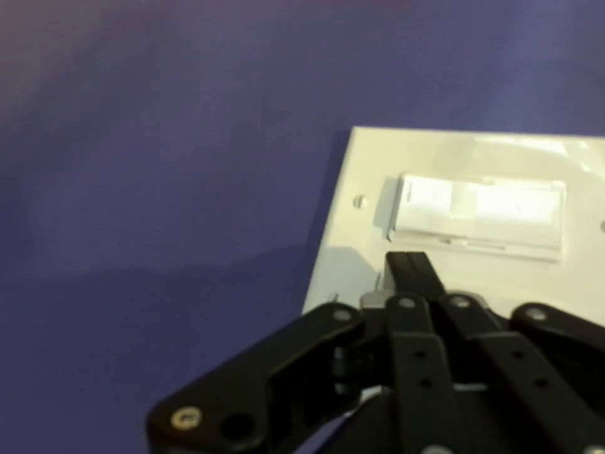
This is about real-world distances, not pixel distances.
* **direct distance the point at <471, 192>–the point at <216, 140>:** 14 centimetres
* **the point at <257, 386> / the plate near <604, 277> distance:** 14 centimetres
* **range to the plate near <604, 277>:** 16 centimetres
